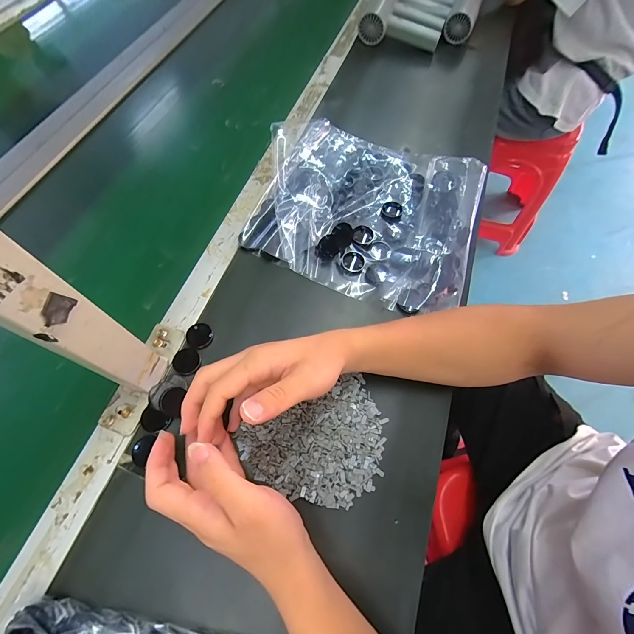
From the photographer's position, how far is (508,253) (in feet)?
4.119

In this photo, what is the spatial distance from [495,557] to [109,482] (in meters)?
0.457

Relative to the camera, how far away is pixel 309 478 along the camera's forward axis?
12.76 inches

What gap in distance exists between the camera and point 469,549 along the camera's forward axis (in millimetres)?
494

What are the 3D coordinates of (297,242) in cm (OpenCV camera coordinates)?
(-2.6, -9.9, 44.0)

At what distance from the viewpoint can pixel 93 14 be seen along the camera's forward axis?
95.0 cm

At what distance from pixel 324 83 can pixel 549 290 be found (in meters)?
1.145

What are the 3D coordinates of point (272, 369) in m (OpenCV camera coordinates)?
(-0.038, 0.045, 0.282)

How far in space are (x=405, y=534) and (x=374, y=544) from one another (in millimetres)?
31

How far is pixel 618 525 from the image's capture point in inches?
11.02

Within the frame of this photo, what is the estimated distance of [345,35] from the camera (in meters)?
0.680

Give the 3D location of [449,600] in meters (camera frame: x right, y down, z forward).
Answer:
(0.175, 0.376, 0.438)

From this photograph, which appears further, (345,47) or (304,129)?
(345,47)

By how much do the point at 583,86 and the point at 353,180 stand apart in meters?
0.725

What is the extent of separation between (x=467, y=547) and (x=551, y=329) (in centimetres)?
38.0

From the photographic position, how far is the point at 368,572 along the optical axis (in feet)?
0.974

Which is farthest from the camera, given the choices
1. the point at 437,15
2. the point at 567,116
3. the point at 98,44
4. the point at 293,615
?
the point at 98,44

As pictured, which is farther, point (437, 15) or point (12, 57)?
point (12, 57)

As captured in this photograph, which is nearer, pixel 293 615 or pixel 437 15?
pixel 293 615

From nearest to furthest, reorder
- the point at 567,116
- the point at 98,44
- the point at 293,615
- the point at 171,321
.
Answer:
the point at 293,615 < the point at 171,321 < the point at 567,116 < the point at 98,44

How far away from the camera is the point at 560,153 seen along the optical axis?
0.967 metres

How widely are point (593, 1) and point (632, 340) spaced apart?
77.0 centimetres

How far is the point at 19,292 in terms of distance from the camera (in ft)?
0.636
